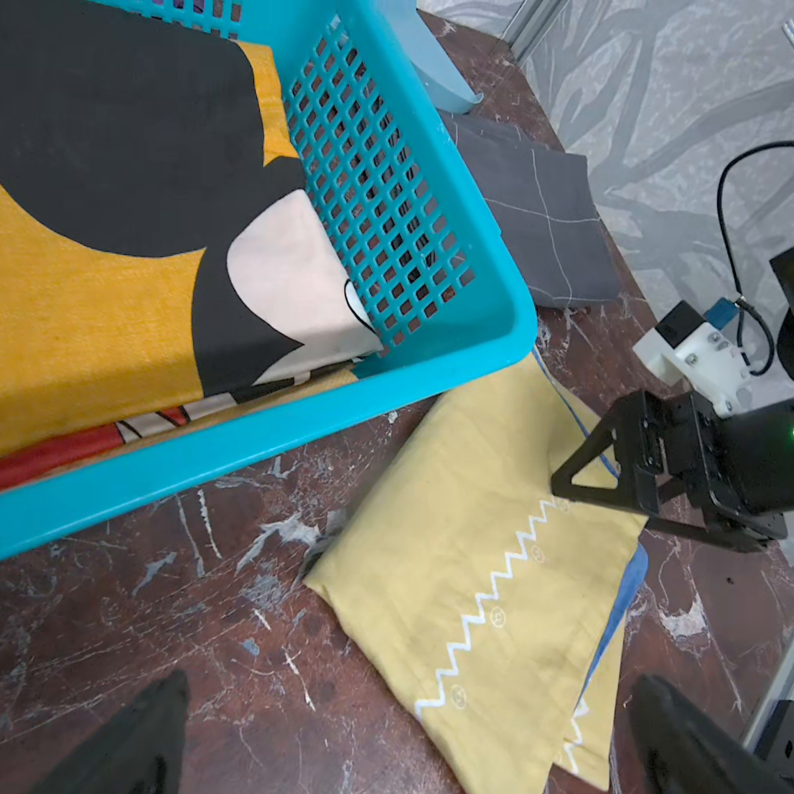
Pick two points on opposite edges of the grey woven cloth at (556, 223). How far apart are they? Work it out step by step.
Real span ≈ 20.9 cm
Opposite edges: (506, 125), (596, 302)
Span in pixels = sqrt((596 - 506)^2 + (302 - 125)^2) = 199 px
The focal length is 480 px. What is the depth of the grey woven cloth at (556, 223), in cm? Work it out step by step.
Distance from the camera = focal length * real span / span in pixels = 480 * 20.9 / 199 = 50.4 cm
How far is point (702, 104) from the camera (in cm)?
54.0
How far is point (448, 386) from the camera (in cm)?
18.8
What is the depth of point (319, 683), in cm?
22.6
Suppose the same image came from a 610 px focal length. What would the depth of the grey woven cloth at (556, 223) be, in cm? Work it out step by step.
Distance from the camera = focal length * real span / span in pixels = 610 * 20.9 / 199 = 64.1 cm
